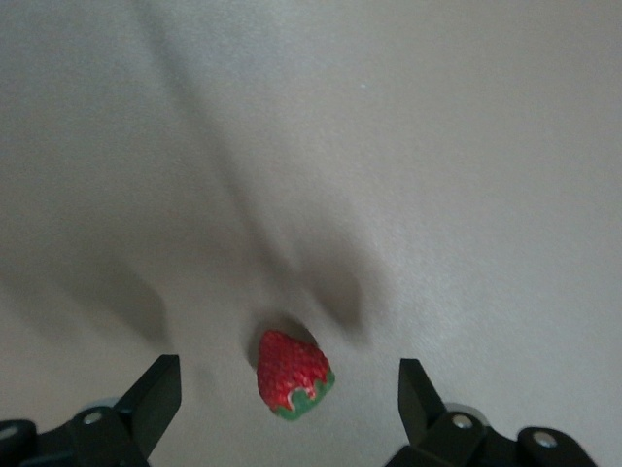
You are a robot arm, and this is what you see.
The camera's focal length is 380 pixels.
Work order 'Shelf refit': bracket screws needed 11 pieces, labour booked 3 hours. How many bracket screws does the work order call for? The work order calls for 11 bracket screws.
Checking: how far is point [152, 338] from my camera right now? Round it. 16 cm
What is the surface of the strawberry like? It is dotted with small seed-like bumps or dimples.
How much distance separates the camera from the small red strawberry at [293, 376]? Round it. 15 cm
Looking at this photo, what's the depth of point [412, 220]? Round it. 16 cm
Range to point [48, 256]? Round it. 15 cm
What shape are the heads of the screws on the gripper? Round
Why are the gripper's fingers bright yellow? The gripper's fingers are black, not bright yellow.
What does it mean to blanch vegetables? Boil briefly, then chill in ice water
